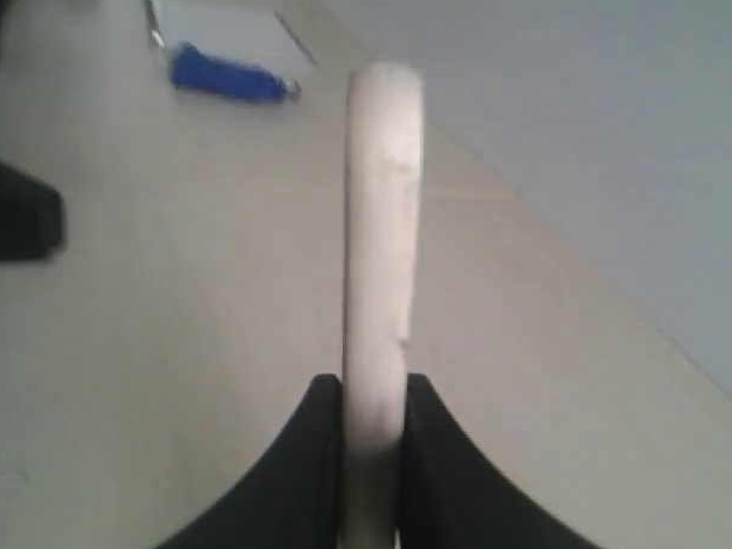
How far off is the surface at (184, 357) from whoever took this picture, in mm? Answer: Roughly 494 millimetres
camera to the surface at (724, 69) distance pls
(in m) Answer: Roughly 0.542 metres
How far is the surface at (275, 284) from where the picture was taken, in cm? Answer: Roughly 59.4 centimetres
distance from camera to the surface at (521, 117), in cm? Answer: Roughly 82.4 centimetres
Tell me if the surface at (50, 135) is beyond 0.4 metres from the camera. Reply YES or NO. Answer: YES
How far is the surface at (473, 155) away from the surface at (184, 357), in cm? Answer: Roughly 61.9 centimetres
